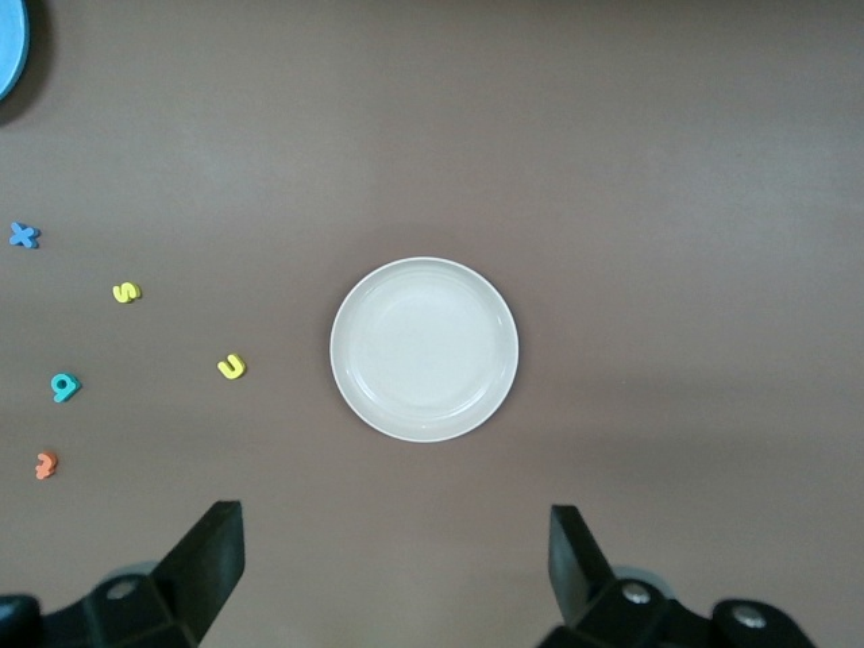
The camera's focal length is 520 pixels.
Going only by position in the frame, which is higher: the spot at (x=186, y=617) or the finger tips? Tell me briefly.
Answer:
In the frame, the finger tips appear higher than the spot at (x=186, y=617).
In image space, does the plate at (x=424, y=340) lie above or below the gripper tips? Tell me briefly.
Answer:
The plate at (x=424, y=340) appears above the gripper tips in the image.
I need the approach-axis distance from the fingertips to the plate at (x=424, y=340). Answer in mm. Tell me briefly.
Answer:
Estimated 409 mm.
